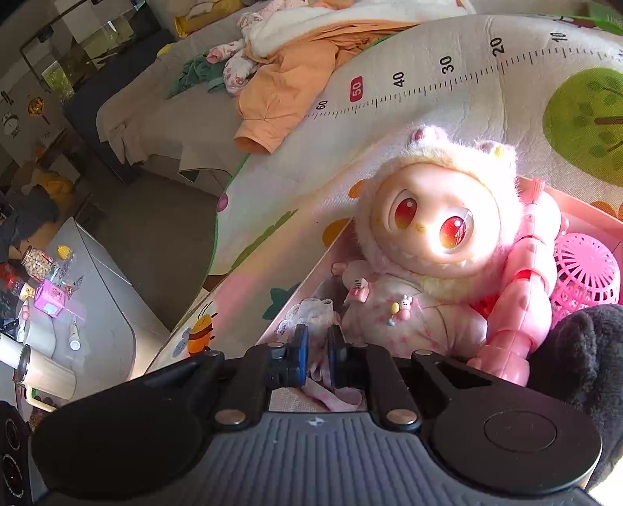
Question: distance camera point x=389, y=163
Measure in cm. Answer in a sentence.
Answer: Point x=389, y=163 sits about 14.1 centimetres away.

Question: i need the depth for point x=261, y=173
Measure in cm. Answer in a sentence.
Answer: The camera is 58.1 centimetres from point x=261, y=173.

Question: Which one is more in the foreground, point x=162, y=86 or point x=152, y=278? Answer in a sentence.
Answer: That's point x=152, y=278.

